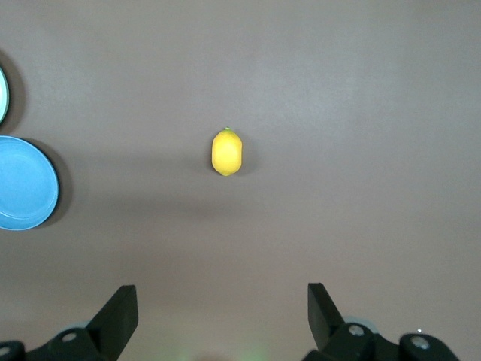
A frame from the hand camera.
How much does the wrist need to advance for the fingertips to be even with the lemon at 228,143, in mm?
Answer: Approximately 377 mm.
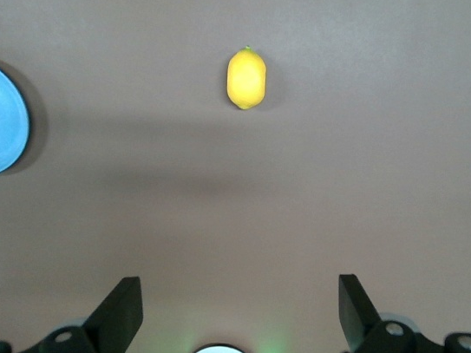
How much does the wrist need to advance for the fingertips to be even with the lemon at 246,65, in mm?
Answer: Approximately 325 mm.
